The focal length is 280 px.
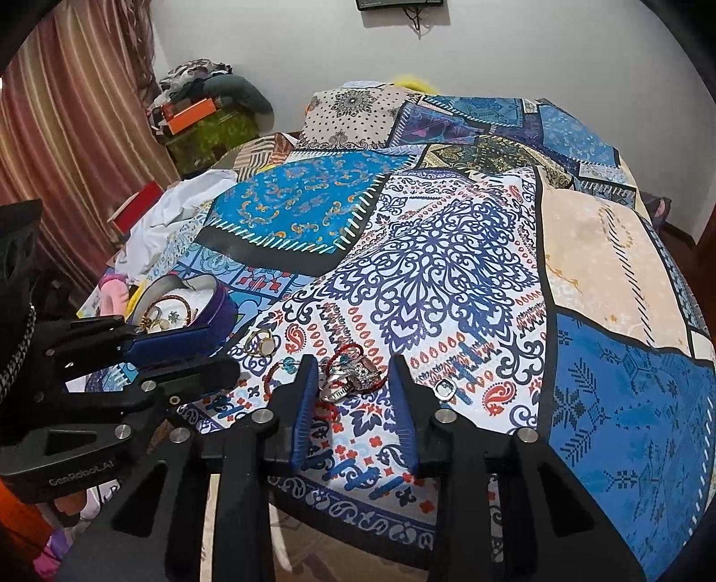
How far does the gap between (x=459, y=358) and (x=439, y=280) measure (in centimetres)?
4.6

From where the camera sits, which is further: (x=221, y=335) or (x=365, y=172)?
(x=365, y=172)

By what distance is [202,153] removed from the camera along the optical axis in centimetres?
128.8

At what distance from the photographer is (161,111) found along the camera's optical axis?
43.85 inches

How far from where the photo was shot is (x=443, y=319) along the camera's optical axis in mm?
131

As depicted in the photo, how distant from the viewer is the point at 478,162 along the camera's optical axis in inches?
12.91

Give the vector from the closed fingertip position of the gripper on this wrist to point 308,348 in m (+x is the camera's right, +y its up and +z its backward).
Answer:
(-0.022, 0.009, -0.015)

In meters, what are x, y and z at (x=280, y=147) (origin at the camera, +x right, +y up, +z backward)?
(-0.257, 0.561, -0.919)

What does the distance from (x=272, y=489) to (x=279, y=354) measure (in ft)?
0.243

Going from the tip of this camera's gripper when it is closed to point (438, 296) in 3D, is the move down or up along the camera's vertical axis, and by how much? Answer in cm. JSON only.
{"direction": "up", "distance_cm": 3.6}

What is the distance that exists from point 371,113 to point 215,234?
447 millimetres

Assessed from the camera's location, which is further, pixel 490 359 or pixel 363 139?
pixel 363 139

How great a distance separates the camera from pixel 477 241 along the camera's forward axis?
0.159m

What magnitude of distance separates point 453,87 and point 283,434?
1499 mm

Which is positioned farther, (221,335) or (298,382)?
(221,335)

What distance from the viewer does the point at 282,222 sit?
0.946 ft

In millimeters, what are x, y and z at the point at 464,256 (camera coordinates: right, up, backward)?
(68, 23, -153)

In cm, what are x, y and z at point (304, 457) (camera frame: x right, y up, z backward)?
(-1.3, -4.8, -7.2)

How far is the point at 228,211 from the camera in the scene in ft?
0.989

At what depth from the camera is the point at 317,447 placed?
0.337 ft

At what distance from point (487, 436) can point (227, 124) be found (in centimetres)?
177.0

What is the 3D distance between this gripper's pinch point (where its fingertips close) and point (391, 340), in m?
0.025

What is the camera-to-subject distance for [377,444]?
0.329ft

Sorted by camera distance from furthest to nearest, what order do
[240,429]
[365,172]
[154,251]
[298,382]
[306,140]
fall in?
[154,251] → [306,140] → [365,172] → [298,382] → [240,429]

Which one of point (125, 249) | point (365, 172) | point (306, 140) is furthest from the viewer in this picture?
point (125, 249)

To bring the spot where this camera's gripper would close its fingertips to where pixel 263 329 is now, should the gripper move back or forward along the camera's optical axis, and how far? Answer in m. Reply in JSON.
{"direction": "forward", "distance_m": 0.030}
